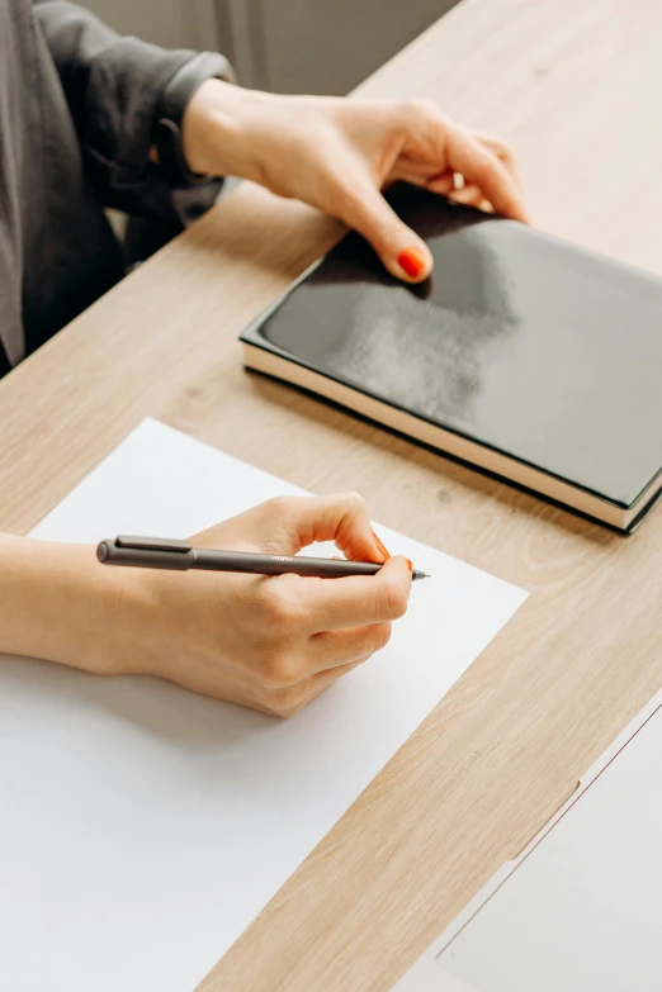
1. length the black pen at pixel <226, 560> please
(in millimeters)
approx. 136 millimeters
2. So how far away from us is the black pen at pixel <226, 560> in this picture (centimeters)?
approx. 66.0 centimeters
